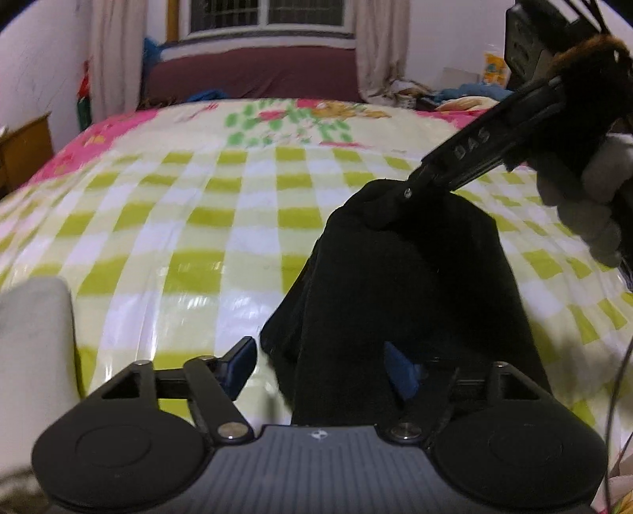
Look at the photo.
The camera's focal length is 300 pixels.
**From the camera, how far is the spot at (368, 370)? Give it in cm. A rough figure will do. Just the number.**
14

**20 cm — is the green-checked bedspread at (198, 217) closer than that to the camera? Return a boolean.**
False

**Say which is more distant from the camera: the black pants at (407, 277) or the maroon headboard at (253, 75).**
maroon headboard

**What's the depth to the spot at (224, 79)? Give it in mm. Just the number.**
1586

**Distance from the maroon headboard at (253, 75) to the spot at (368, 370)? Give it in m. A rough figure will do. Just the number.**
2.08

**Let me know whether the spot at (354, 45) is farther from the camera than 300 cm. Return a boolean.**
False

